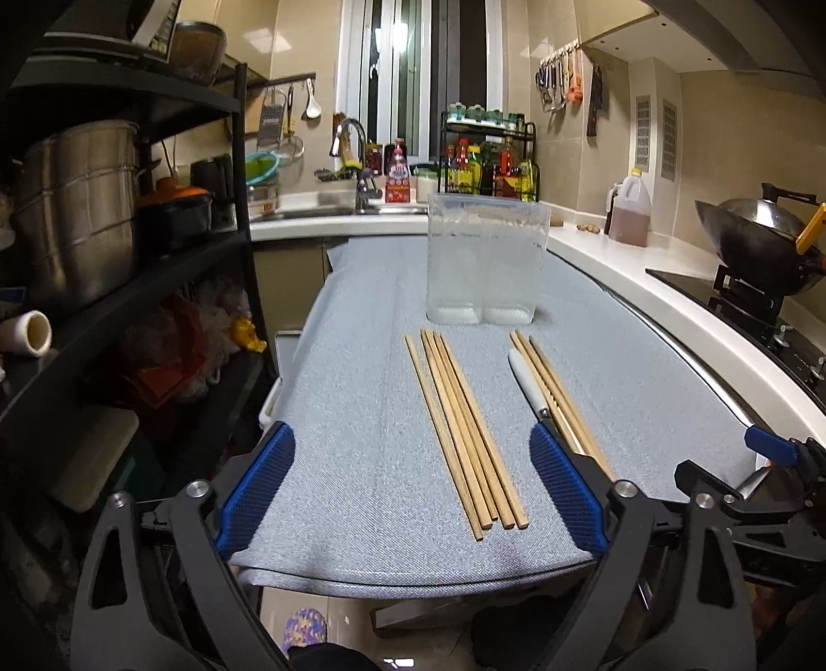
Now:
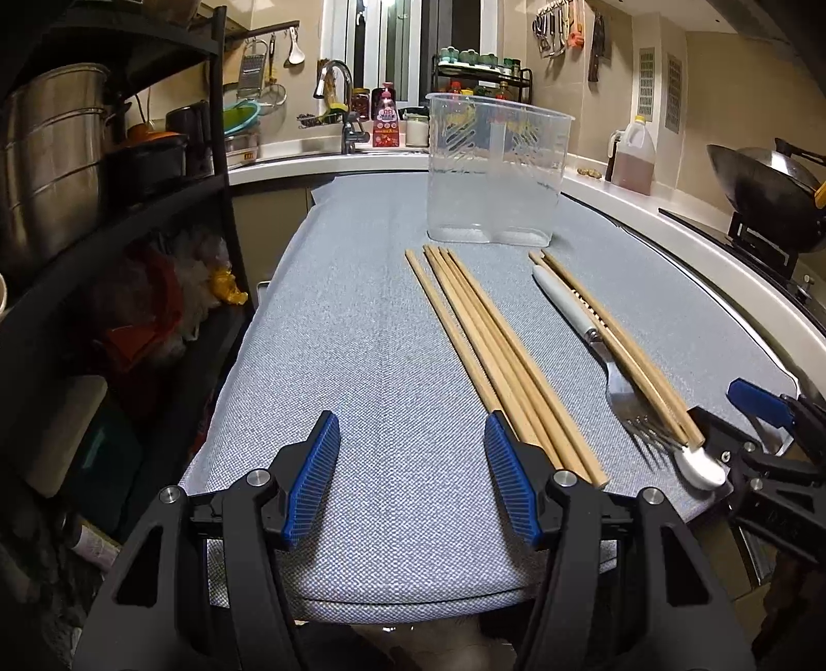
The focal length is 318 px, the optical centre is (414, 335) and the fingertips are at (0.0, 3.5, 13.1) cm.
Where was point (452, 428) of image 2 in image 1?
[424, 482]
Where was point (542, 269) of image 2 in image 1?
[516, 351]
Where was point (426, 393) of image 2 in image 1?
[410, 458]
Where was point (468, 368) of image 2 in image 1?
[441, 441]
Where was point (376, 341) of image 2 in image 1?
[378, 418]
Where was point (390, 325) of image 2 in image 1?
[389, 406]
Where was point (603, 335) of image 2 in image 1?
[552, 413]
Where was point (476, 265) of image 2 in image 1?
[462, 348]
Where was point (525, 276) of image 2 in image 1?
[502, 358]
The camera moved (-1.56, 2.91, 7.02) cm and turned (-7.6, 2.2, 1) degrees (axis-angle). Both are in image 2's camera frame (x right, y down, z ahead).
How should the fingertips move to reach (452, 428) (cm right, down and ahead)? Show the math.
Match in image 1: (424, 482)
Lens distortion: small
Without the rotation = (424, 482) rotated by (7.6, -2.2, -1) degrees = (414, 433)
Parallax in x = 414 − 452 = -38 px
Pixels from centre = 414 − 414 = 0 px
Depth = (focal length × move right − pixels from centre × move ahead) ÷ parallax = (318 × (-1.56) − 0 × 7.02) ÷ (-38) = (-496.08 − 0) ÷ (-38) = -496.08 ÷ (-38) = 13.1 cm
Right of the camera ≈ 1.6 cm
Down from the camera ≈ 4.0 cm
From the fingertips = (right, down, depth) − fingertips = (1.6, 4.0, 13.1) − (0.0, 3.5, 13.1) = (1.6, 0.5, 0.0) cm
If I closed now, would that point be between the fingertips? yes
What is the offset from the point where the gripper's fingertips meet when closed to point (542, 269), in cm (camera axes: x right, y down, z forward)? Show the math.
Match in image 1: (516, 351)
Lens distortion: too large to triangulate
Depth by eye ≈ 24.9 cm
Right of the camera ≈ 10.8 cm
Down from the camera ≈ -5.6 cm
From the fingertips = (right, down, depth) − fingertips = (10.8, -5.6, 24.9) − (0.0, 3.5, 13.1) = (10.8, -9.1, 11.8) cm
If I closed now, would that point be between the fingertips? no
